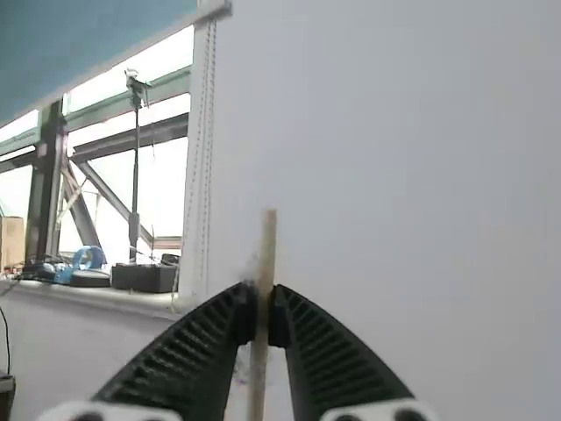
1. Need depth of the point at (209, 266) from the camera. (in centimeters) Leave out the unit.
63.4
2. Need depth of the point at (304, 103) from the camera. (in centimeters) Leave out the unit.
56.4
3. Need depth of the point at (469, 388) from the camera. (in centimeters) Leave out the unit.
42.0
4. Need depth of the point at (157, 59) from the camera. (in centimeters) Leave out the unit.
100.1
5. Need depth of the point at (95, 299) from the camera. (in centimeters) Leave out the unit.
83.5
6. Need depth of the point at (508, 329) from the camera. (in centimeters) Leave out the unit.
40.4
